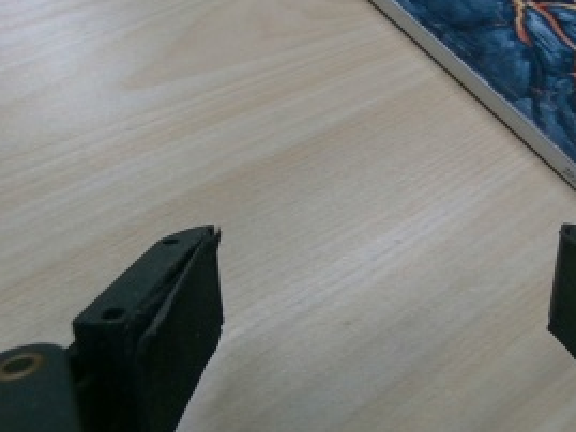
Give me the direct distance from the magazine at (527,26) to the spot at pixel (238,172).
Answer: Around 13.3 cm.
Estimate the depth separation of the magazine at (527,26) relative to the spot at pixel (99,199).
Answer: Around 3.3 cm.
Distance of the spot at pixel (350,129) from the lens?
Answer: Around 16.1 cm.
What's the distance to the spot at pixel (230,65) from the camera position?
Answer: Around 17.7 cm.
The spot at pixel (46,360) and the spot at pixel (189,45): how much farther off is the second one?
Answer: Around 11.8 cm.
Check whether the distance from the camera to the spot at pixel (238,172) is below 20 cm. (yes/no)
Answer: Yes.
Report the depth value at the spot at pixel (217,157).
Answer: Around 15.4 cm.
